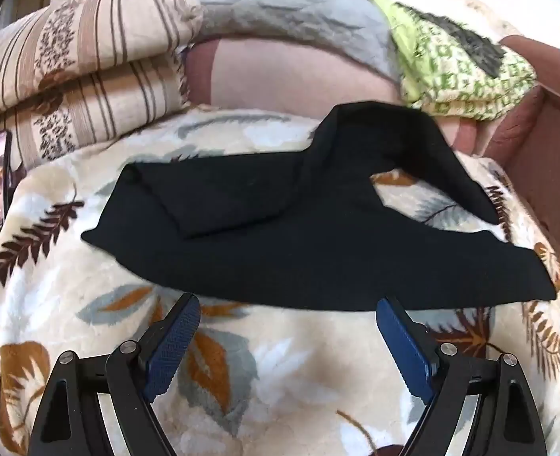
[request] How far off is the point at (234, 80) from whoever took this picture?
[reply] 48.0 cm
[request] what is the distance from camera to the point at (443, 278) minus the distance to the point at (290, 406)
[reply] 7.3 cm
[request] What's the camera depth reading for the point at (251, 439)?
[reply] 9.9 cm
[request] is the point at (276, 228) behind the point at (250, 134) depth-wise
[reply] no
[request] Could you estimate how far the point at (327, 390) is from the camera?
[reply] 12.7 cm
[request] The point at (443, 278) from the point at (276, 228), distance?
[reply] 16.4 cm
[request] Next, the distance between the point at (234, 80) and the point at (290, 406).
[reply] 58.2 cm
